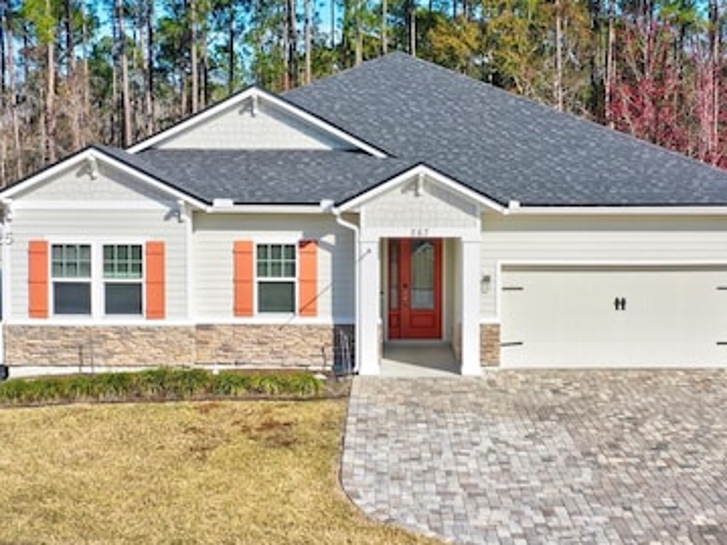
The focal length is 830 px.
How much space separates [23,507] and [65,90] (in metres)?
32.9

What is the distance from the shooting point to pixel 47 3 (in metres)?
35.7

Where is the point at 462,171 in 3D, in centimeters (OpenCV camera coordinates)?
(203, -207, 1671)

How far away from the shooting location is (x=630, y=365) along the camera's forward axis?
15.8 m

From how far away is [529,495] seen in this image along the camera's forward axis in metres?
9.75

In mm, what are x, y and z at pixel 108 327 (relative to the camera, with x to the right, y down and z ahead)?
(-4614, 980, 15296)

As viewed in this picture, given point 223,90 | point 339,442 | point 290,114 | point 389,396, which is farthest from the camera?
point 223,90

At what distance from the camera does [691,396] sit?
1390 centimetres

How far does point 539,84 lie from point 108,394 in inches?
1006

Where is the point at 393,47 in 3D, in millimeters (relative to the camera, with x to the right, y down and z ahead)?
(1532, -11215, 40799)

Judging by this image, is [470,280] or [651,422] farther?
[470,280]

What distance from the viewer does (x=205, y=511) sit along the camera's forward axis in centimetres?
936

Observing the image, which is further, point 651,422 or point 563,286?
point 563,286

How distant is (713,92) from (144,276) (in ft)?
76.8

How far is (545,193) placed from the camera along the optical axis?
1561 centimetres

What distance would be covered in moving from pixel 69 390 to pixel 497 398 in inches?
281

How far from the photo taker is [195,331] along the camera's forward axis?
15.4 m

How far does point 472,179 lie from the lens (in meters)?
16.3

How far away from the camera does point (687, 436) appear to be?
11.8 metres

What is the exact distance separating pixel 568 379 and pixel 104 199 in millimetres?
8979

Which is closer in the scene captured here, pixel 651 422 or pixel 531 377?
pixel 651 422

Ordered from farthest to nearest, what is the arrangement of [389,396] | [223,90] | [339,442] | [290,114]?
1. [223,90]
2. [290,114]
3. [389,396]
4. [339,442]

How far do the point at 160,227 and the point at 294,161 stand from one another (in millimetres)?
3373
